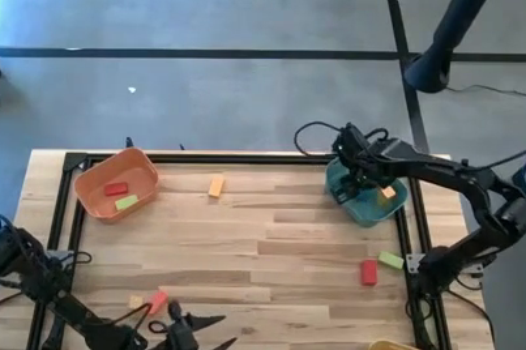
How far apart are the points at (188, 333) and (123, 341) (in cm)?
11.9
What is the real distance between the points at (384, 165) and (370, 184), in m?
0.132
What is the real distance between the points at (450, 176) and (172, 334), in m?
0.560
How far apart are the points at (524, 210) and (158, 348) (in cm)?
66.6
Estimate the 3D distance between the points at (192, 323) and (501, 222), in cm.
56.6
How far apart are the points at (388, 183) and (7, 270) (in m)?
0.748
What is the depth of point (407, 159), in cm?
79.3
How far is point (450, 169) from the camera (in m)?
0.733
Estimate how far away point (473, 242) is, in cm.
77.7
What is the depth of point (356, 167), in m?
0.957
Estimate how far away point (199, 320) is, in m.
0.810
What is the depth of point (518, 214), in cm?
67.3
